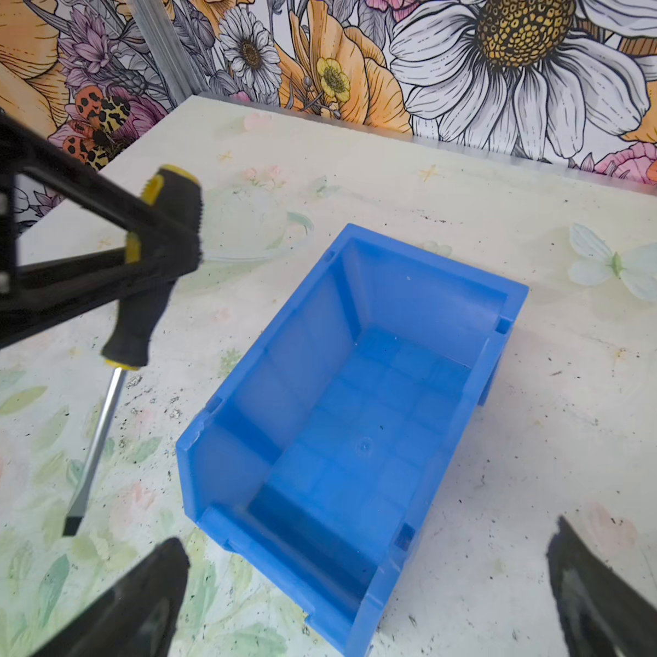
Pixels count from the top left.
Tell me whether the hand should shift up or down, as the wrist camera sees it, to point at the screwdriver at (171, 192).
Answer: up
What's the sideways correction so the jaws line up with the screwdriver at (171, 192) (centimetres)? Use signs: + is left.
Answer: +8
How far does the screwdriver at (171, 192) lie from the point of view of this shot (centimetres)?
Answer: 15
